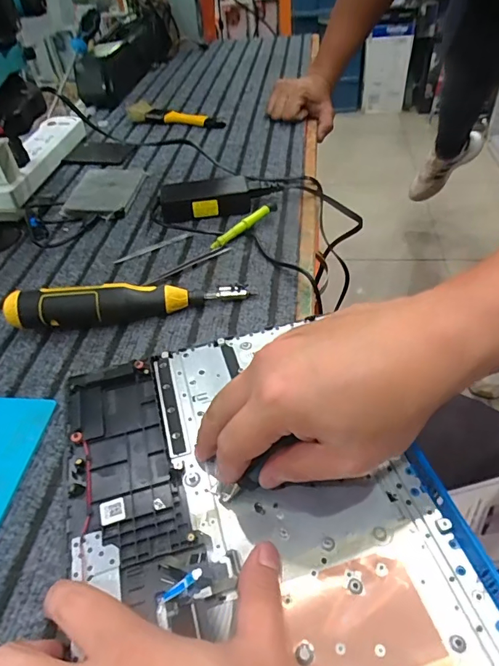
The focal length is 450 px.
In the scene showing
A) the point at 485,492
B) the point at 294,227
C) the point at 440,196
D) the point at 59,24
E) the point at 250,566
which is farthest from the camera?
the point at 440,196

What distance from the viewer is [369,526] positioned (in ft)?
0.914

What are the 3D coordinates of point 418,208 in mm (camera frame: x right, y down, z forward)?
(727, -533, 1947)

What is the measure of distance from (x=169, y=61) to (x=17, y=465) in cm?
113.8

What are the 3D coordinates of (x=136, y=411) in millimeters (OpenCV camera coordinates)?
(-89, 62, 356)

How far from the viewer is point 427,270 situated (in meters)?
1.766

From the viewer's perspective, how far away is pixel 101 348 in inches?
16.40

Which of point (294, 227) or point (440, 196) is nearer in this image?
point (294, 227)

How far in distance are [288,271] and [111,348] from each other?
0.192 m

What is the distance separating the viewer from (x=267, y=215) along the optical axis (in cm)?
54.8

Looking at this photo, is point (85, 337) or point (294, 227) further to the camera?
point (294, 227)

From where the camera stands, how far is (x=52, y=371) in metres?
0.401

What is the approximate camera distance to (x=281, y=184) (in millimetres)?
585

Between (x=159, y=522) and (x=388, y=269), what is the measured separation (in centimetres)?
163.5

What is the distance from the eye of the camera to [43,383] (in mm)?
390

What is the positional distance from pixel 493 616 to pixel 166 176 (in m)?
0.629

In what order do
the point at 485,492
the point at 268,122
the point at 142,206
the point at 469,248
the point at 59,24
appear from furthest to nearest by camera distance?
the point at 469,248, the point at 59,24, the point at 268,122, the point at 142,206, the point at 485,492

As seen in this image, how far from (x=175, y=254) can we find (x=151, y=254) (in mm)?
29

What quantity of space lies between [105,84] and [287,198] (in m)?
0.592

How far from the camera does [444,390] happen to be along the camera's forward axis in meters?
0.236

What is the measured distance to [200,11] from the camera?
1.230 metres

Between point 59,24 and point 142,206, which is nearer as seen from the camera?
point 142,206

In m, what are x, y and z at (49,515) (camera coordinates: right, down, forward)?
(-0.135, 0.123, 0.306)
